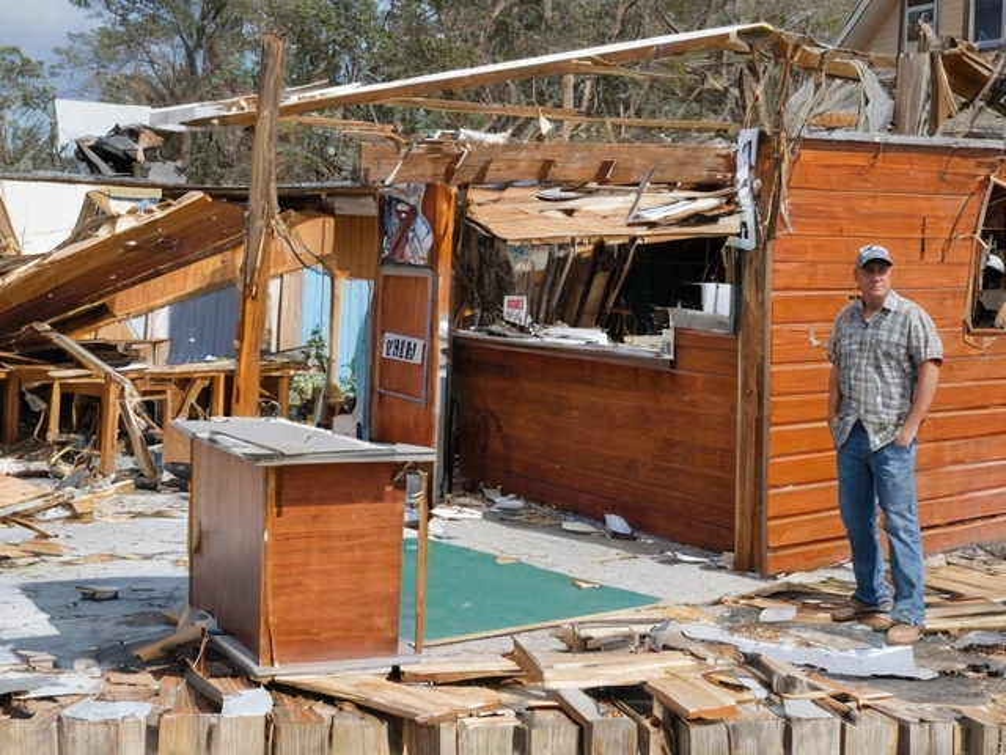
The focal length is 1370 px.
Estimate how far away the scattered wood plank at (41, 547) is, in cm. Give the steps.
Opposite edges: (17, 546), (64, 549)
True span ≈ 32.1 cm
Span in pixels = √((64 - 17)² + (549 - 546)²) = 47 px
Depth = focal length · true span / span in pixels = 1370 · 32.1 / 47 = 935.7 cm
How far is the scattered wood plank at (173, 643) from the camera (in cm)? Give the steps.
Opposite edges: (135, 657), (206, 626)
True span ≈ 35.0 cm
Span in pixels = √((206 - 135)² + (657 - 626)²) = 77 px
Depth = focal length · true span / span in pixels = 1370 · 35.0 / 77 = 622.7 cm
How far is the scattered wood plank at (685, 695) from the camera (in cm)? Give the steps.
Opposite edges: (648, 680), (729, 719)
True span ≈ 37.4 cm
Span in pixels = √((729 - 648)² + (719 - 680)²) = 90 px
Depth = focal length · true span / span in pixels = 1370 · 37.4 / 90 = 569.3 cm
